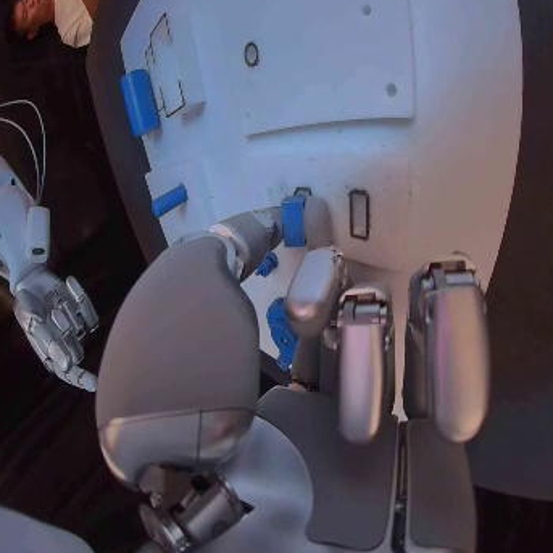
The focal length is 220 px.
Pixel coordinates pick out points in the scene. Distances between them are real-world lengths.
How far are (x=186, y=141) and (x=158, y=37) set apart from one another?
0.280 feet

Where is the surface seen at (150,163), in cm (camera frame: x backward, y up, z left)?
(-26.3, 12.5, 17.8)

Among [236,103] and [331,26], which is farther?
[236,103]

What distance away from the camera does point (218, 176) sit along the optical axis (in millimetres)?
186

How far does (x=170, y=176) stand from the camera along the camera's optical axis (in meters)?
0.22

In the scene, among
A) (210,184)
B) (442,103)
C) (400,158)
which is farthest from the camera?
(210,184)

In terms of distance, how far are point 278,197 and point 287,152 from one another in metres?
0.03

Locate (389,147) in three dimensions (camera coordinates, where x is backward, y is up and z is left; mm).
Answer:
(-95, 52, -57)

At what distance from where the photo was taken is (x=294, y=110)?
109 mm

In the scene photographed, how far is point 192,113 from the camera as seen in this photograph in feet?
0.56

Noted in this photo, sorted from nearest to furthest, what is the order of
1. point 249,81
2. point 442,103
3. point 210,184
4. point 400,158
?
point 442,103
point 400,158
point 249,81
point 210,184

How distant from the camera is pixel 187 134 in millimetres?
187

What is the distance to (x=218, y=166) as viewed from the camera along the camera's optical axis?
180 mm

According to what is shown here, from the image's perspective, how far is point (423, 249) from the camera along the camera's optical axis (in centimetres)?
10.7

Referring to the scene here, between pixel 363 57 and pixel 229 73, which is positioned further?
pixel 229 73

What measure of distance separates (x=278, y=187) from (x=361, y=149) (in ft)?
0.20

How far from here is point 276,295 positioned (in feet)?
0.71

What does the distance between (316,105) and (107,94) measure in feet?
1.36

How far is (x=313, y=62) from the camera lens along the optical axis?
0.295 feet

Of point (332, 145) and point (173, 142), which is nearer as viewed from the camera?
point (332, 145)

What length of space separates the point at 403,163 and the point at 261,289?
166 mm

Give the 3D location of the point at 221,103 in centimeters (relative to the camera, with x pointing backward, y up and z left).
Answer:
(-14.6, 10.6, 4.3)
